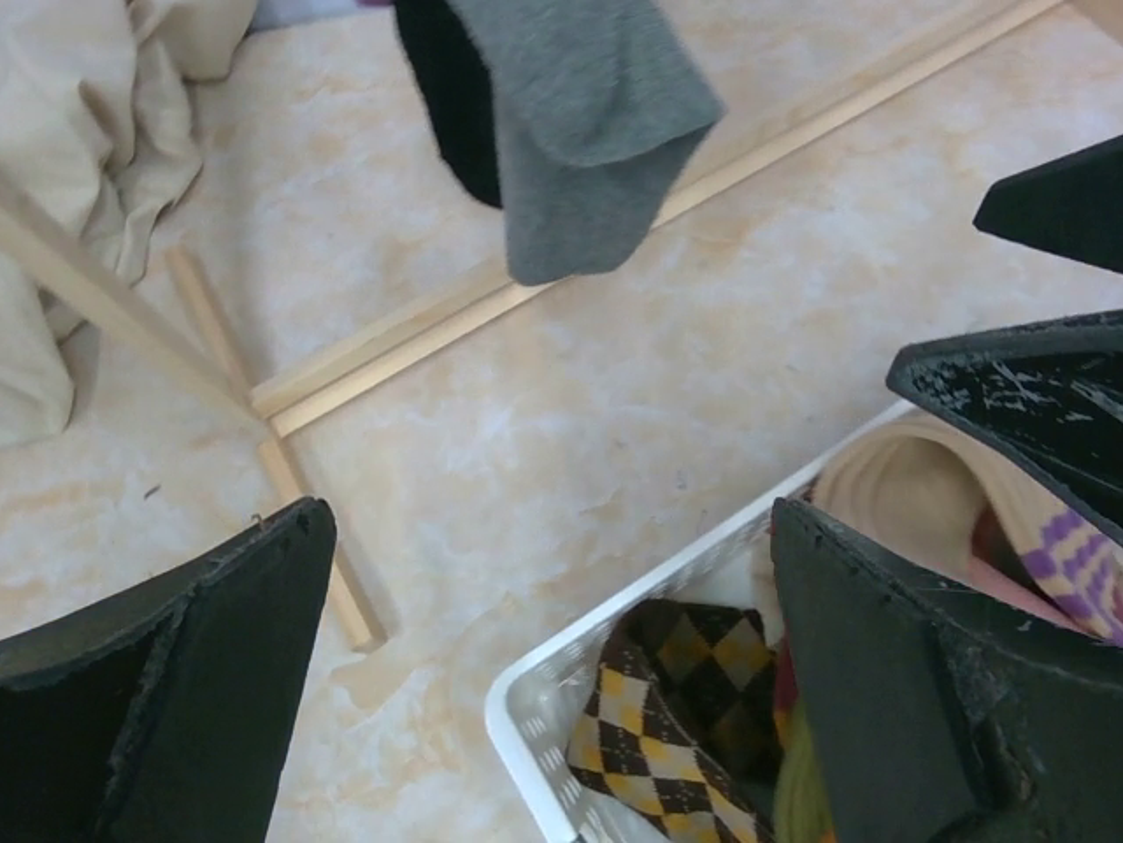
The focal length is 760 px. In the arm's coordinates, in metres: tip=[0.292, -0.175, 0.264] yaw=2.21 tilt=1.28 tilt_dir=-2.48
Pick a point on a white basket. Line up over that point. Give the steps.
White basket: pixel (539, 692)
Where the gripper would land: (581, 638)
Error right in the image ≈ -0.019 m
Error up in the image ≈ -0.018 m
Image right, in the arm's axes = (cos(yaw), sin(yaw)) = (cos(2.21), sin(2.21)) = (-0.597, 0.803)
Image up, in the arm's axes = (-sin(yaw), cos(yaw)) = (-0.803, -0.597)
Move = error right * image right + error up * image up = -0.019 * (-0.597, 0.803) + (-0.018) * (-0.803, -0.597) = (0.026, -0.005) m
New position = tip + move = (0.292, -0.175) + (0.026, -0.005) = (0.318, -0.180) m
Distance to move = sqrt(0.026^2 + (-0.005)^2) = 0.026 m
Already lined up (within 0.02 m)? 0.026 >= 0.02, so no
